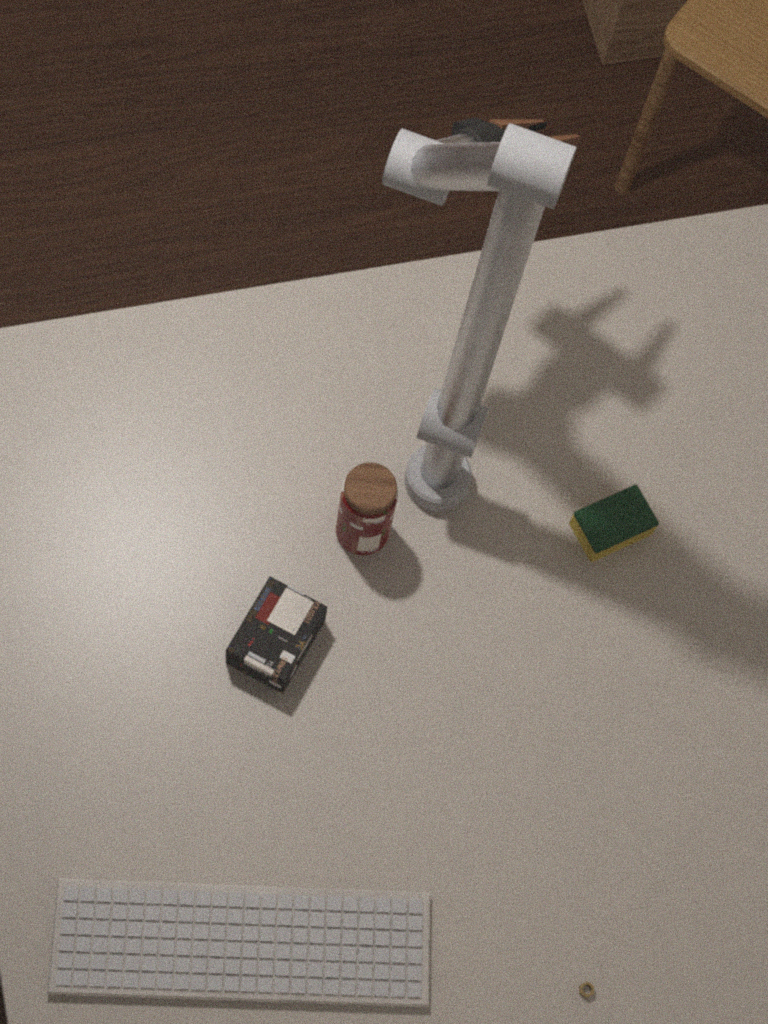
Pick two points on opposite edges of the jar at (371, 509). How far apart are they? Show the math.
True size ≈ 6.6 cm
Endpoints: (339, 503), (393, 514)
Size in the image = √((393 − 339)² + (514 − 503)²) = 55 px
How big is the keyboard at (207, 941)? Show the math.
True size ≈ 43.3 cm
Endpoints: (52, 936), (429, 950)
Size in the image = √((429 − 52)² + (950 − 936)²) = 377 px
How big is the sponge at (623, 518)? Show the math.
True size ≈ 9.9 cm
Endpoints: (578, 539), (649, 506)
Size in the image = √((649 − 578)² + (539 − 506)²) = 78 px
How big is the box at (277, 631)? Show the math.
True size ≈ 11.9 cm
Endpoints: (251, 677), (300, 592)
Size in the image = √((300 − 251)² + (677 − 592)²) = 98 px
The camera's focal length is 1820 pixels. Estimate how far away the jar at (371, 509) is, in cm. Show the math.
Distance = focal length × true size ÷ size in the image = 1820 × 6.6 ÷ 55 = 218.4 cm
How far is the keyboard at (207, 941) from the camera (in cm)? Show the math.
Distance = focal length × true size ÷ size in the image = 1820 × 43.3 ÷ 377 = 209.0 cm
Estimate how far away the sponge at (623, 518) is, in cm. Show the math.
Distance = focal length × true size ÷ size in the image = 1820 × 9.9 ÷ 78 = 231.0 cm
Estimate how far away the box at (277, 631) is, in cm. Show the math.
Distance = focal length × true size ÷ size in the image = 1820 × 11.9 ÷ 98 = 221.0 cm
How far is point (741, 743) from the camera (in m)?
2.25
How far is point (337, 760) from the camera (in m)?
2.20
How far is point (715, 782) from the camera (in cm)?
222.6
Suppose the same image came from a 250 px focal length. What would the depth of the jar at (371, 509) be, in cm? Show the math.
Distance = focal length × true size ÷ size in the image = 250 × 6.6 ÷ 55 = 30.0 cm
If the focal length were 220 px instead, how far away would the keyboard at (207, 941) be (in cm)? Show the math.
Distance = focal length × true size ÷ size in the image = 220 × 43.3 ÷ 377 = 25.3 cm
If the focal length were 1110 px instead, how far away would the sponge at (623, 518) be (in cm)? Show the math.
Distance = focal length × true size ÷ size in the image = 1110 × 9.9 ÷ 78 = 140.9 cm
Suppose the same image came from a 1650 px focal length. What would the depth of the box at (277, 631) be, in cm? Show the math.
Distance = focal length × true size ÷ size in the image = 1650 × 11.9 ÷ 98 = 200.4 cm
